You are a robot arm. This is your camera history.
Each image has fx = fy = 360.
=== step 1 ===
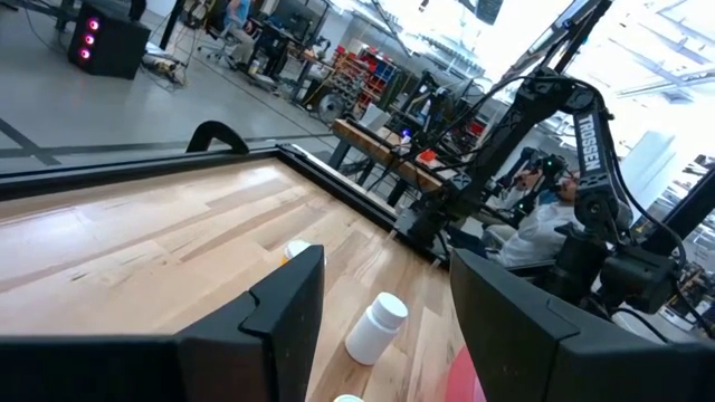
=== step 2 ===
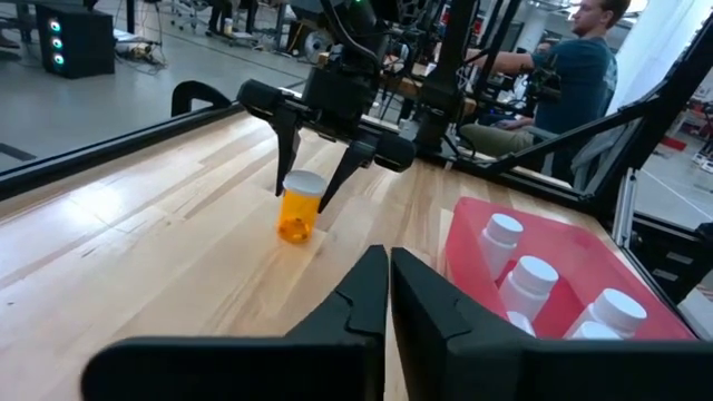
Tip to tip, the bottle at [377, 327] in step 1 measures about eighty-one millimetres.
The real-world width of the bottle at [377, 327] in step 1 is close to forty millimetres.
